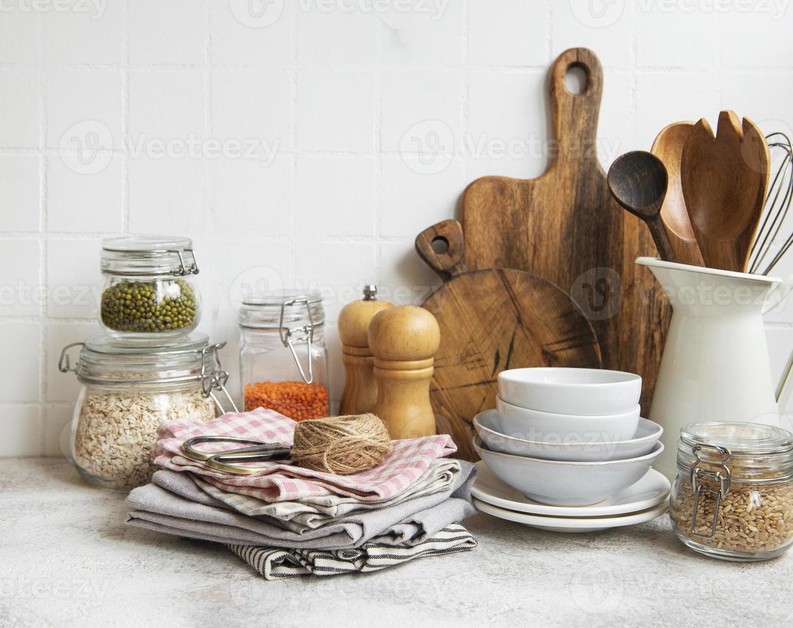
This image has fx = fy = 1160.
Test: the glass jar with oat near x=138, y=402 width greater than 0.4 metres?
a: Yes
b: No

b

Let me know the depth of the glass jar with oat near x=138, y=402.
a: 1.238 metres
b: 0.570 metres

a

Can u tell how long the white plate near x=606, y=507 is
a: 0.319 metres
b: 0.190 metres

b

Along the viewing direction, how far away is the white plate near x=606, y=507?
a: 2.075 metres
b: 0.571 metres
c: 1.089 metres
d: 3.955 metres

c

